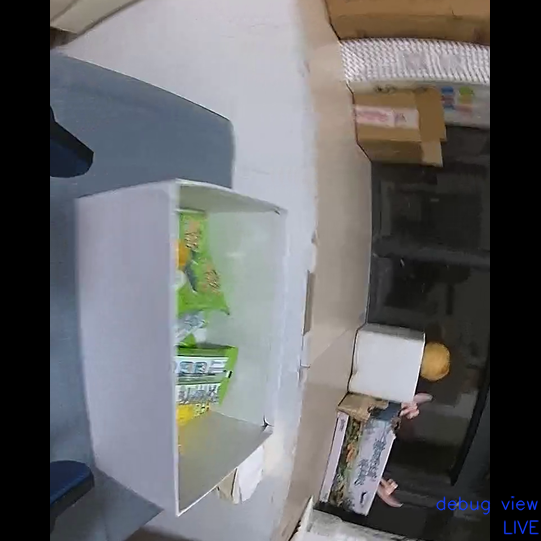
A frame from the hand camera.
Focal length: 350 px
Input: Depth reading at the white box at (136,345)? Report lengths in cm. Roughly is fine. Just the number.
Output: 24
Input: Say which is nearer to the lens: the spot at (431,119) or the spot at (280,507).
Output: spot at (280,507)
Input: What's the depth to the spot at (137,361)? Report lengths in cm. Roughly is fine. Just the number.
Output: 24
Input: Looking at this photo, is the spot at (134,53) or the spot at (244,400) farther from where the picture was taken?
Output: spot at (134,53)
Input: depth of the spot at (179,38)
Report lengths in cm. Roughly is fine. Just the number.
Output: 53
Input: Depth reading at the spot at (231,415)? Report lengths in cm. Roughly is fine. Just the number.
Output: 44
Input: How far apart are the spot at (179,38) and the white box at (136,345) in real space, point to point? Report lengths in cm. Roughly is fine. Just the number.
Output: 58
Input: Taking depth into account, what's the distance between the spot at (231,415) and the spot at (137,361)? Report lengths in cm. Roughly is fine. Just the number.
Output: 25
